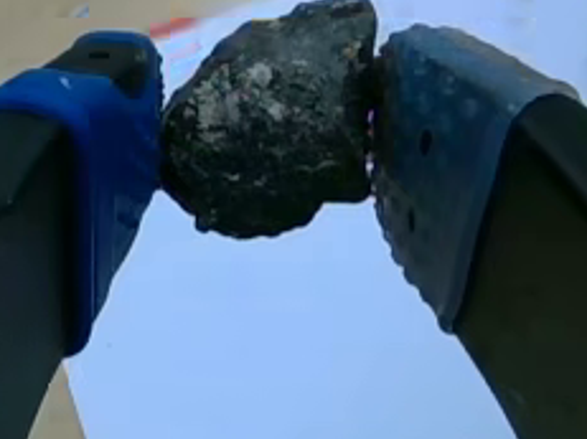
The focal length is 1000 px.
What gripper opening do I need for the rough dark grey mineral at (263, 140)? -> 27 millimeters
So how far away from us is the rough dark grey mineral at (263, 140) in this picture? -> It's 129 millimeters away.
